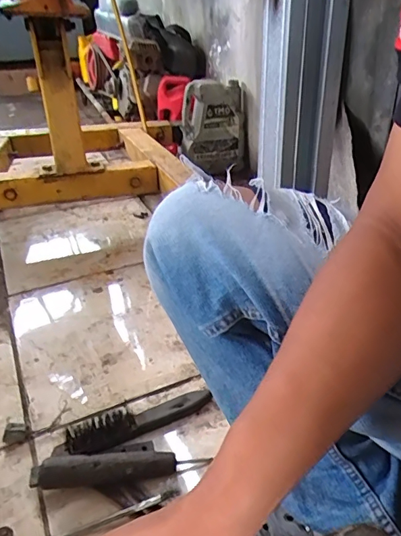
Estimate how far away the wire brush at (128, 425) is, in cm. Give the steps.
Edge pixels: (64, 451), (209, 391)
Real size across the view ≈ 23.3 cm
Size in pixels = √((209 − 64)² + (451 − 391)²) = 157 px
Focal length ≈ 460 px
Depth = focal length × real size / size in pixels = 460 × 23.3 / 157 = 68.3 cm
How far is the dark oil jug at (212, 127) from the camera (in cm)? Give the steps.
Edge pixels: (212, 79), (212, 175)
Real size across the view ≈ 33.4 cm
Size in pixels = 175 − 79 = 96 px
Depth = focal length × real size / size in pixels = 460 × 33.4 / 96 = 160.0 cm
